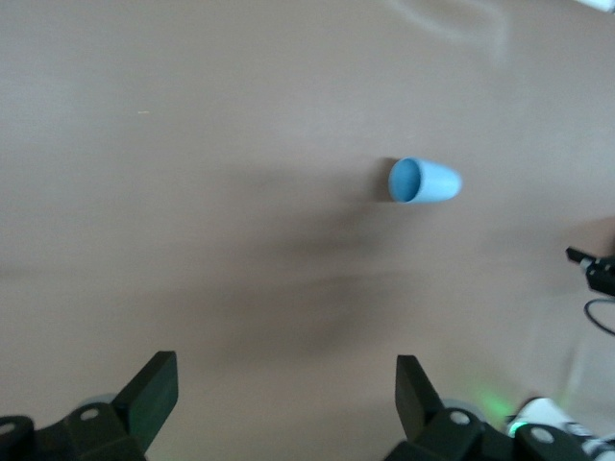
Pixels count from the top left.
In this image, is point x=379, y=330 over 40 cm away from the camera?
yes
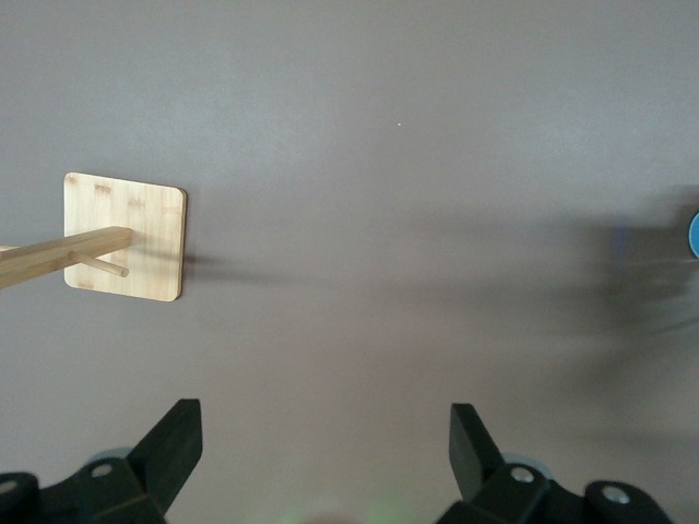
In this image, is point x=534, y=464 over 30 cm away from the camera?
yes
